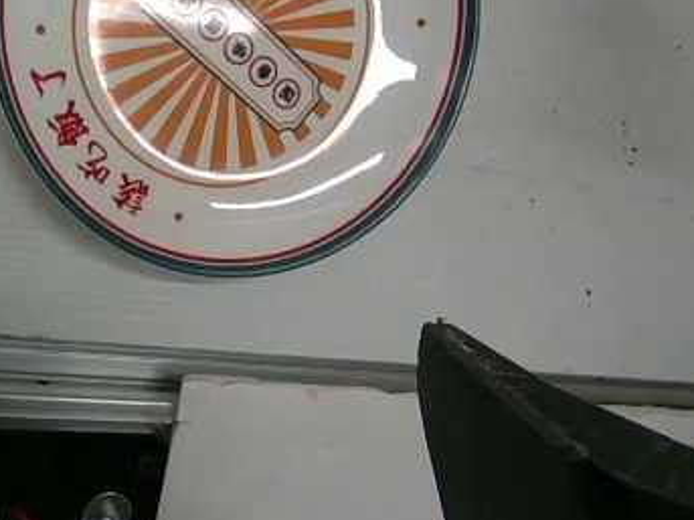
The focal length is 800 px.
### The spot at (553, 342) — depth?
16.0 in or so.

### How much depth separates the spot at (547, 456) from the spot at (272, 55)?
Just about 7.7 in.

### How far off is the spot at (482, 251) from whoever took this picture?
Looks like 14.6 in.

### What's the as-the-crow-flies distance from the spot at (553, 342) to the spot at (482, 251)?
Somewhere around 2.7 in.

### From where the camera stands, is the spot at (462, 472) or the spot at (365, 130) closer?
The spot at (462, 472).

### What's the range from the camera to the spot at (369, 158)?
12.4 in, roughly.

